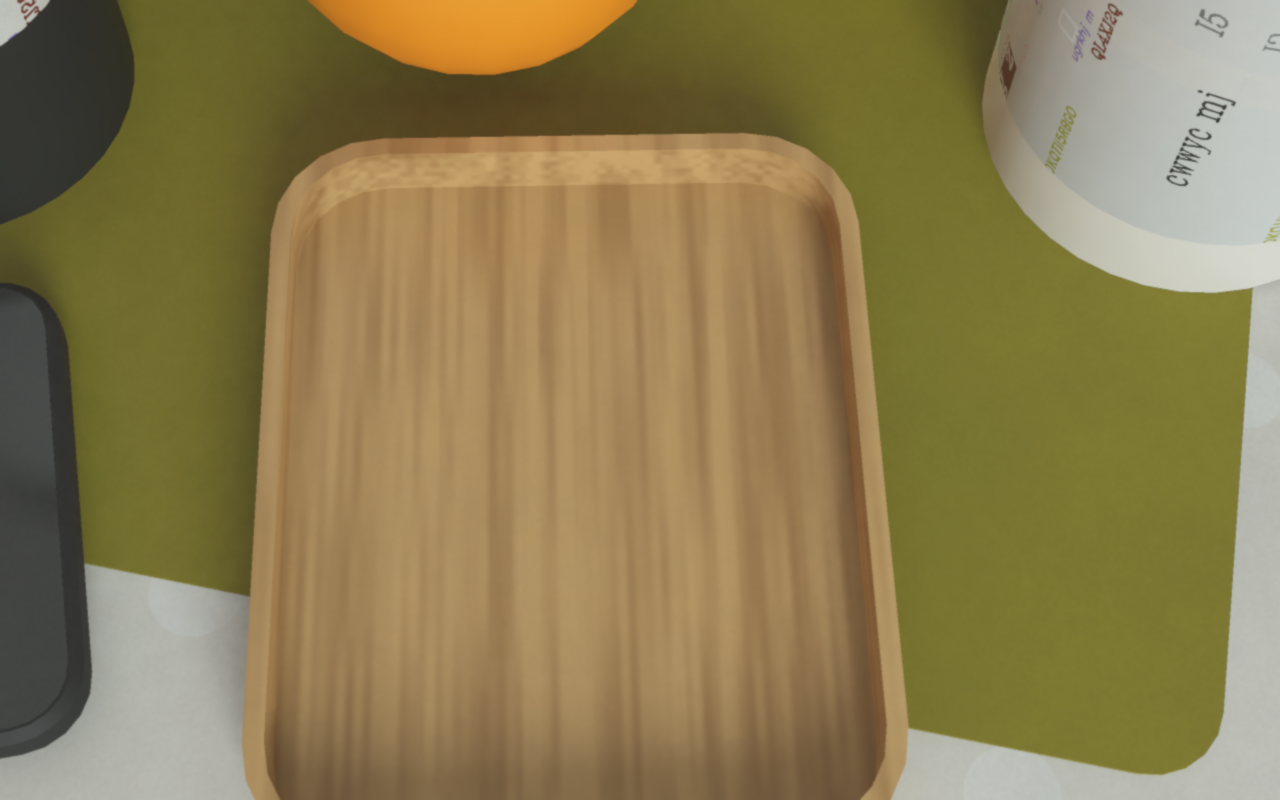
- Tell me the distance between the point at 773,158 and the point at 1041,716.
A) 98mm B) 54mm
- A
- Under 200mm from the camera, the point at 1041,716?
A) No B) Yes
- A
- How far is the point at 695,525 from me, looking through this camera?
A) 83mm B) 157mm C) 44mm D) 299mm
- D
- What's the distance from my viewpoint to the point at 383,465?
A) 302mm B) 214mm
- A
